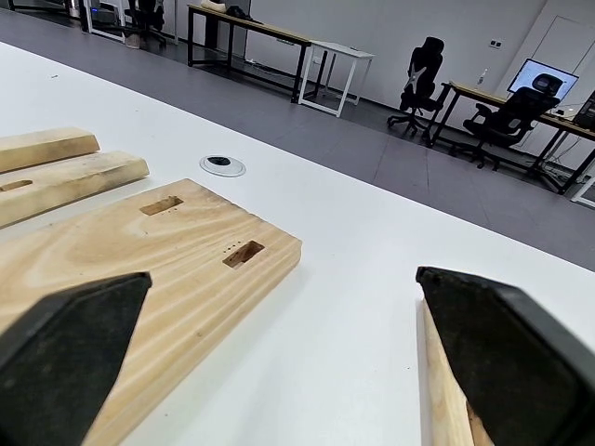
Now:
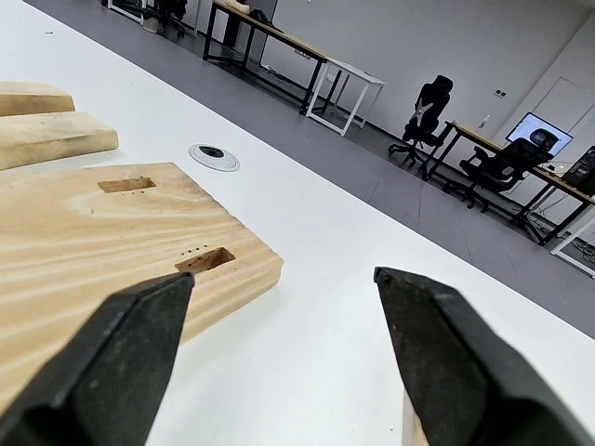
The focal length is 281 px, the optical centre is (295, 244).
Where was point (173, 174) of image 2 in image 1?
[192, 188]
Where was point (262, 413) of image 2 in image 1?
[303, 369]
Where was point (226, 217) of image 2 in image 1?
[246, 216]
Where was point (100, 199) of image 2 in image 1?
[147, 221]
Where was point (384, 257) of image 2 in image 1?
[391, 231]
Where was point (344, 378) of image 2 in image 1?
[367, 336]
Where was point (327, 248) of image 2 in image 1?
[337, 230]
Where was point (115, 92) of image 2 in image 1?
[125, 121]
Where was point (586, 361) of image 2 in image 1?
out of view
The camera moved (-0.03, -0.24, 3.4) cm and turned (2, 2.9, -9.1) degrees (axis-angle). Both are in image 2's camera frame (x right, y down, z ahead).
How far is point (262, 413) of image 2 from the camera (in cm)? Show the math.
Match in image 1: (303, 369)
Lens distortion: small
Corrected for the turn = (303, 369) rotated by (-2, -2.9, 9.1) degrees = (268, 380)
Parallax in y = 380 - 413 = -33 px
Pixels from centre = 380 - 244 = 136 px
Depth = (focal length * move down - pixels from centre * move ahead) / parallax = (281 * (-0.24) - 136 * 3.4) / (-33) = (-67.44 - 462.4) / (-33) = -529.84 / (-33) = 16.1 cm
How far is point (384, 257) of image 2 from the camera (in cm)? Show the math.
Match in image 1: (391, 231)
Lens distortion: small
Corrected for the turn = (391, 231) rotated by (-2, -2.9, 9.1) degrees = (375, 255)
Parallax in x = 375 - 384 = -9 px, too small to triangulate
Depth by eye: about 32.8 cm
